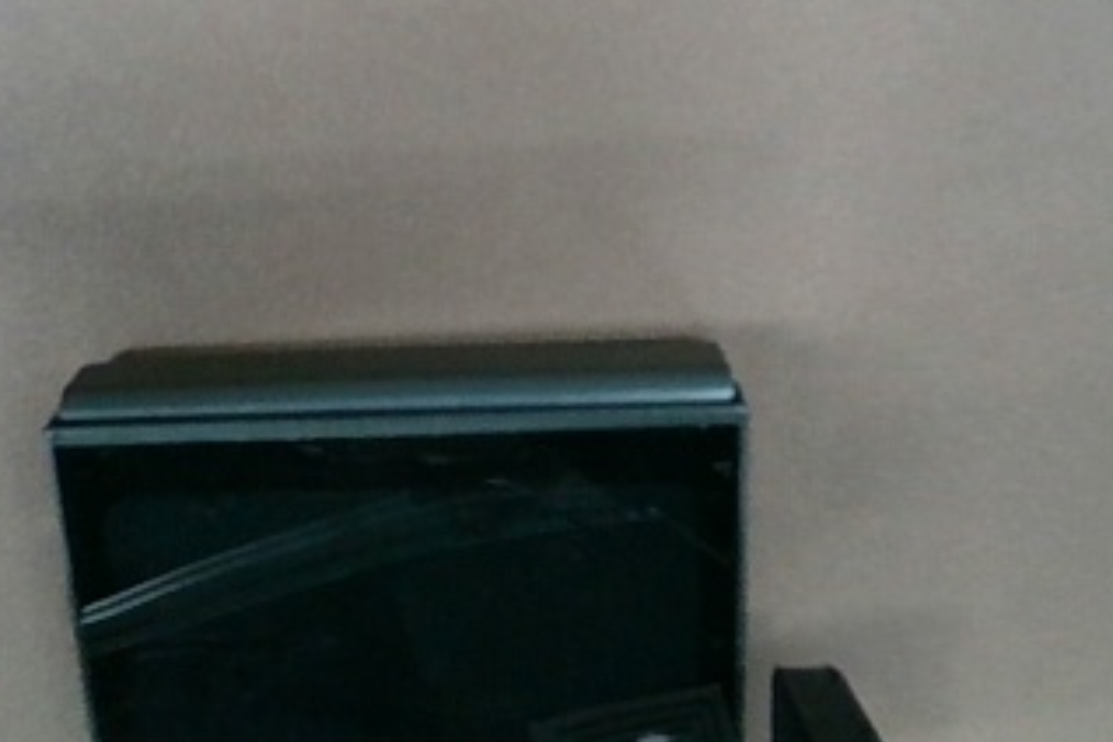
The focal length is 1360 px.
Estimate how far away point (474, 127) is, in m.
0.145
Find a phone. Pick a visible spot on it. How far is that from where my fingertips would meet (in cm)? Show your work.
Where the fingertips would meet: at (373, 698), depth ≈ 16.4 cm
Phone: at (411, 593), depth ≈ 14.1 cm
Ahead = object depth - fingertip depth = 14.1 - 16.4 = -2.3 cm
Right of the fingertips ≈ 0.5 cm
Down from the fingertips ≈ -1.9 cm
Distance = sqrt(ahead^2 + right^2 + down^2) = sqrt((-2.3)^2 + 0.5^2 + (-1.9)^2) = 3.0 cm
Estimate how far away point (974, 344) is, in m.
0.149
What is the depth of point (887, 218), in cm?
14.6
